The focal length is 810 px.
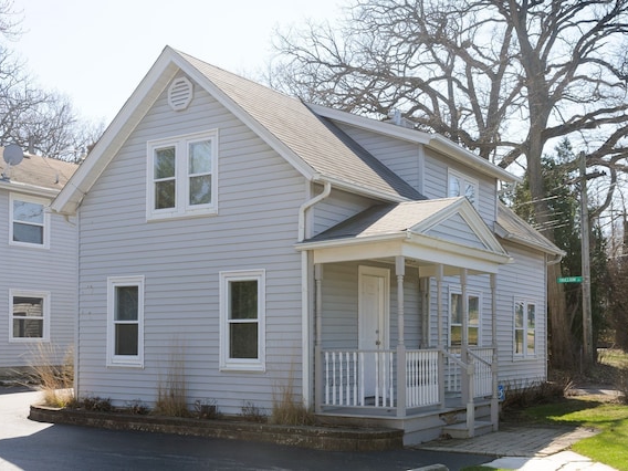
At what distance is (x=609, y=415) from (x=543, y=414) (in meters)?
1.39

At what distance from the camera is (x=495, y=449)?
12324 mm

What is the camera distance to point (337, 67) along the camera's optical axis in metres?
33.3

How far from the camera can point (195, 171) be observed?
50.4 ft

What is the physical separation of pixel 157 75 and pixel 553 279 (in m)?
17.3

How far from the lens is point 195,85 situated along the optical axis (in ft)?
50.7

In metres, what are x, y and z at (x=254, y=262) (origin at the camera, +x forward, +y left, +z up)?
(14.19, 1.04, -0.47)

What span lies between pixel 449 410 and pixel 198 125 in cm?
695

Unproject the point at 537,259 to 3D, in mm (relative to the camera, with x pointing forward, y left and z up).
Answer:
(23156, -6374, -677)

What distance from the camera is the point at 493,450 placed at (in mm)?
12206

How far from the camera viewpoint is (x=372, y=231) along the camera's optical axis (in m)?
13.0

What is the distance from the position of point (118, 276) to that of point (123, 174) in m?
2.07

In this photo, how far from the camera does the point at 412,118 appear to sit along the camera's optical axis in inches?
1295

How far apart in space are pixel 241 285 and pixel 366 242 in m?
2.75

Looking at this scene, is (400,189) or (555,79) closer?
(400,189)

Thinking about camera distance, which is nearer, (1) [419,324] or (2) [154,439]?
(2) [154,439]

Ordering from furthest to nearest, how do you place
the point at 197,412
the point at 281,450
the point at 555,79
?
the point at 555,79 > the point at 197,412 > the point at 281,450

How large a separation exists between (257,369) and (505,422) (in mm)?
5304

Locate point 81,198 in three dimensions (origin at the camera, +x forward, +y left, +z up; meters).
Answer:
(16.78, 4.83, 0.77)

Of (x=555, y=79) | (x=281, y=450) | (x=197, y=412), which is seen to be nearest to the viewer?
(x=281, y=450)

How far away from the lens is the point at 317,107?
61.9ft

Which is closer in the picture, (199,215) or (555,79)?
(199,215)

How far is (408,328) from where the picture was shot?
16206mm
